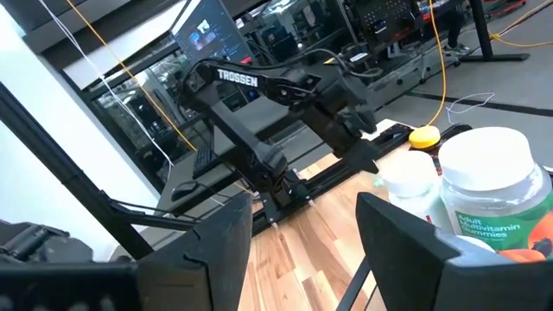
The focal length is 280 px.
more remote of the spot at 501,55 and the white multivitamin bottle seen at 488,194 - The spot at 501,55
the spot at 92,60 distance from viewpoint - 321 centimetres
the spot at 48,162 → the white multivitamin bottle seen at 488,194 length - 74 centimetres
depth of the spot at 424,276 - 6 centimetres
